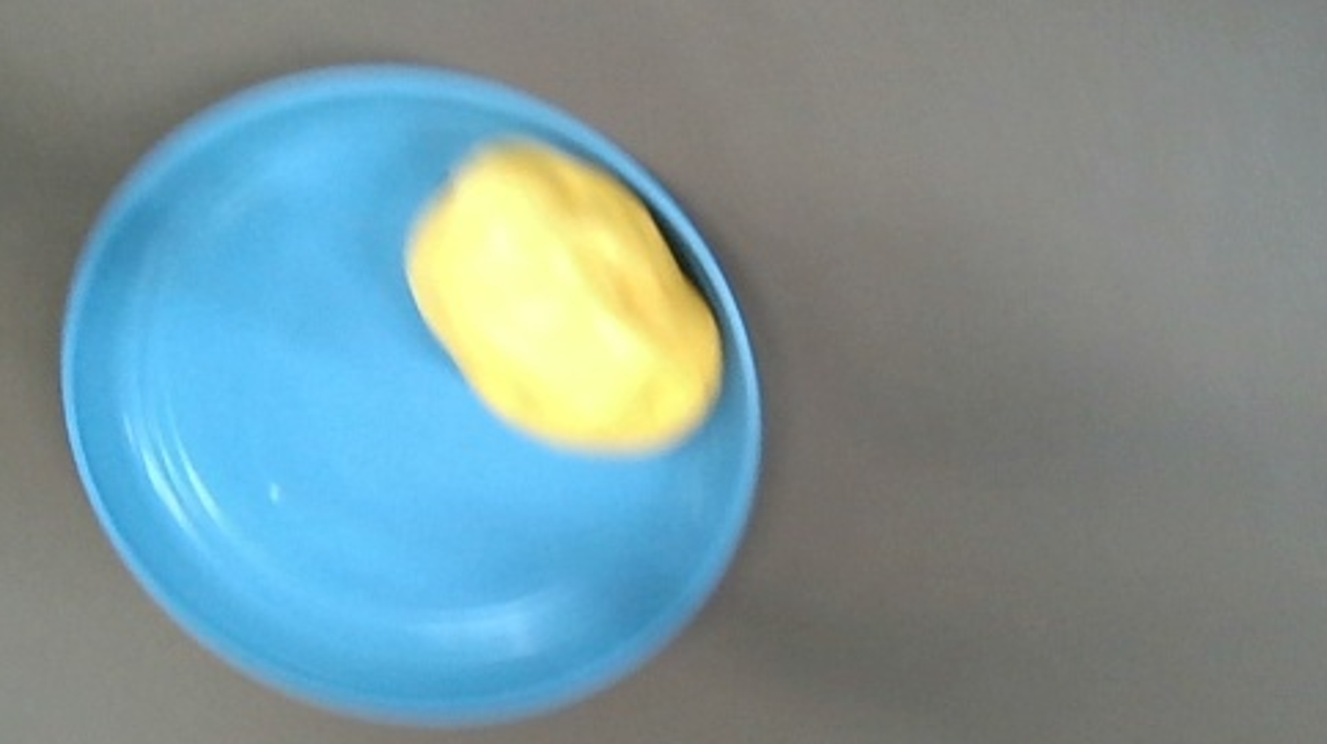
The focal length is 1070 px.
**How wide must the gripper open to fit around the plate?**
Close to 198 millimetres.

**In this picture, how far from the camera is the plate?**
That's 325 millimetres.

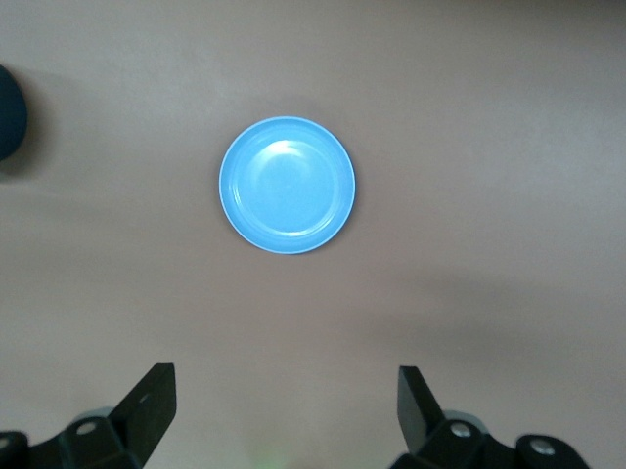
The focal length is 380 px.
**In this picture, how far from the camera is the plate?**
That's 566 millimetres.

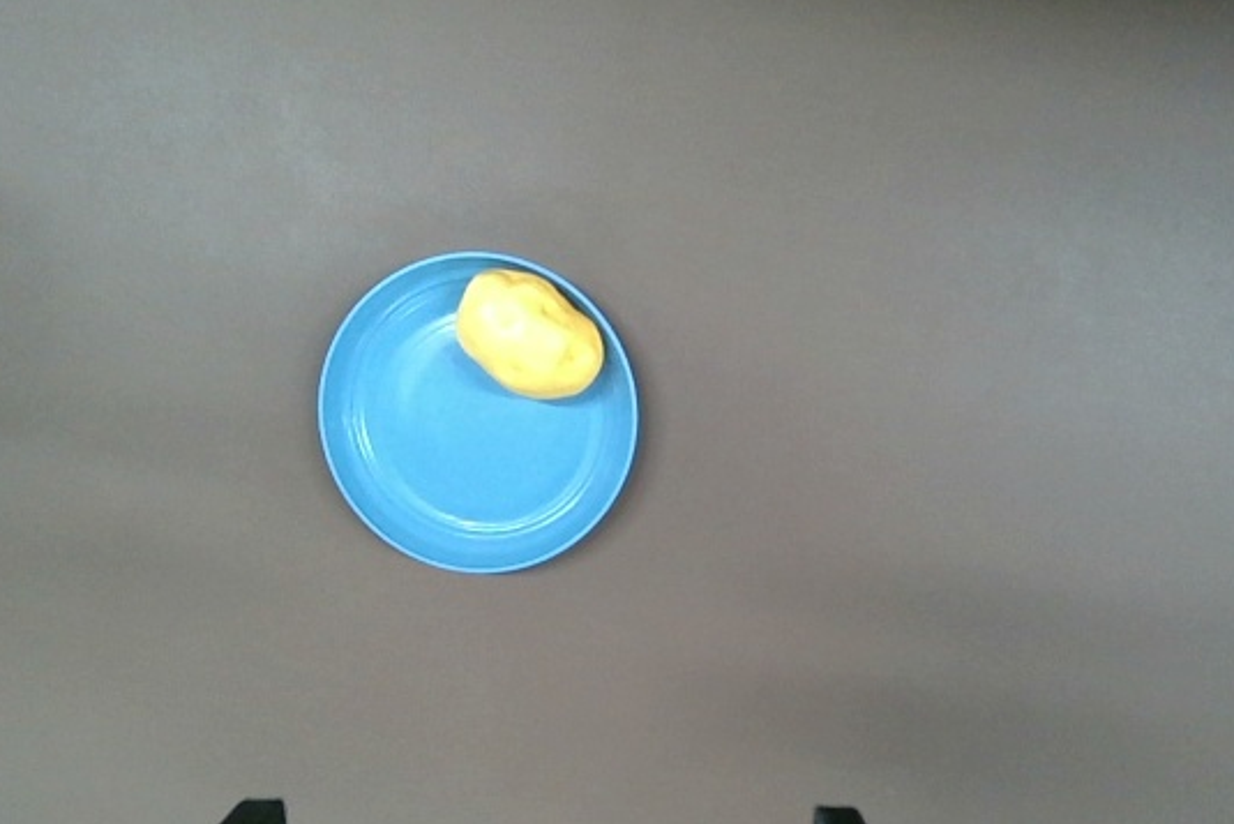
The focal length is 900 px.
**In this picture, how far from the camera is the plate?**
That's 575 millimetres.

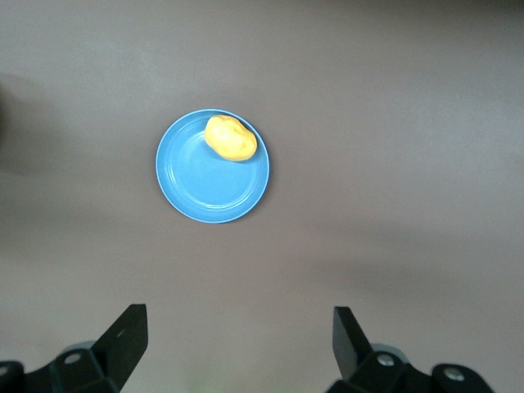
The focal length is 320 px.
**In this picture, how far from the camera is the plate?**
That's 573 millimetres.

